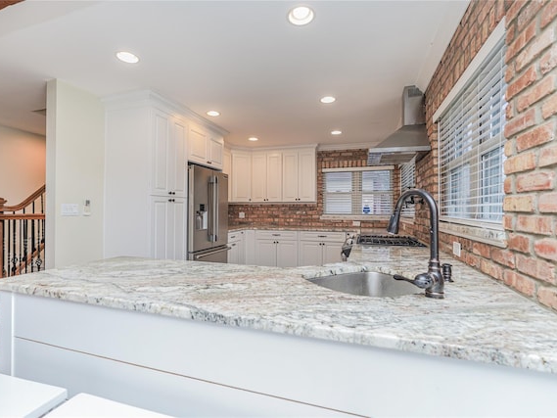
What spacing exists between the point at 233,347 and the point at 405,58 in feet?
8.11

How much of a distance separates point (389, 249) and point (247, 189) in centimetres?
372

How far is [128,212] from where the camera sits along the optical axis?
3.09m

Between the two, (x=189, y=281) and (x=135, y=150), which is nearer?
(x=189, y=281)

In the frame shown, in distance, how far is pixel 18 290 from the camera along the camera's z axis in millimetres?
1058

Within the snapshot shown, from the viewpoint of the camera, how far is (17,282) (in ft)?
3.59

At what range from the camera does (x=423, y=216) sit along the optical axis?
2760 mm

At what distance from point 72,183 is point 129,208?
0.56m

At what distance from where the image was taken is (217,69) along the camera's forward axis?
2.53 m

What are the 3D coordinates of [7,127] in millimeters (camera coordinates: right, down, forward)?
(-4009, -1200, 4231)

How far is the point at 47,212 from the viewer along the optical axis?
8.88ft

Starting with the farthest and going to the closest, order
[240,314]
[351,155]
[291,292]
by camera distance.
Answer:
1. [351,155]
2. [291,292]
3. [240,314]

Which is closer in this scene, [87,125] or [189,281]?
[189,281]

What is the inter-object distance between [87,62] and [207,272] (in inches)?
87.6

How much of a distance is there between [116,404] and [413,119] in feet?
10.3

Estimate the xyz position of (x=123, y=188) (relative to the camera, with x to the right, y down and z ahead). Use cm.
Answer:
(-166, -22, 311)

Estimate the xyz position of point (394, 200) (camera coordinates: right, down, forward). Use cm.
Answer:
(206, -16, 530)

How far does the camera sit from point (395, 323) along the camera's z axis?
735 millimetres

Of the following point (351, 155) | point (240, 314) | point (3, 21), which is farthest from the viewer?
point (351, 155)

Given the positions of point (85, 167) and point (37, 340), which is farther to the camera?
point (85, 167)

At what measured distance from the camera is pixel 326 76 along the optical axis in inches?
105

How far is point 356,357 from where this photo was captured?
2.37ft

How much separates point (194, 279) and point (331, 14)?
1.76 metres
